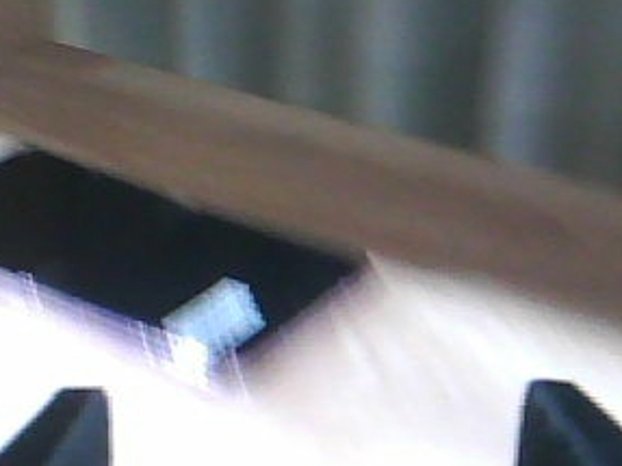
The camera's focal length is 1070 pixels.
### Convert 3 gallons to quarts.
3 gallons is equal to 12 quarts.

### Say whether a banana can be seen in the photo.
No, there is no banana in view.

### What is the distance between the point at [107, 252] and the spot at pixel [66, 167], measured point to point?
My estimate is 7.2 cm.

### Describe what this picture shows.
A blurry, tilted close-up shows a small pale bluish-white object by the edge of a flat black area on a very bright surface, with a brown wood-like strip and grey-green vertical folds behind and dark gripper tips in the bottom corners.

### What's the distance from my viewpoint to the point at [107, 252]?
36.5 cm from the camera.

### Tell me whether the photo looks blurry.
Yes, it's blurry.

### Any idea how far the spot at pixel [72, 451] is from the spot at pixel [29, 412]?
Best guess: 21.1 cm.

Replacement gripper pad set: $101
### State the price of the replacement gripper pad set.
$101

